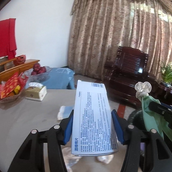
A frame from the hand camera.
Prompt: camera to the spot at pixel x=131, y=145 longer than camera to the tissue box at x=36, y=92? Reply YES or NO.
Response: NO

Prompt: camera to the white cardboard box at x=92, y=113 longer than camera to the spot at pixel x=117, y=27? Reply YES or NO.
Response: NO

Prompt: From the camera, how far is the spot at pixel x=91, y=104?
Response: About 0.118 meters.

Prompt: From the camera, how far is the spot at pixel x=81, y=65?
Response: Approximately 2.265 meters.

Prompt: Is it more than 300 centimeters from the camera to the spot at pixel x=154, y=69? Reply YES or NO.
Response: NO

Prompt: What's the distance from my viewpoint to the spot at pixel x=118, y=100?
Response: Its depth is about 1.336 meters.

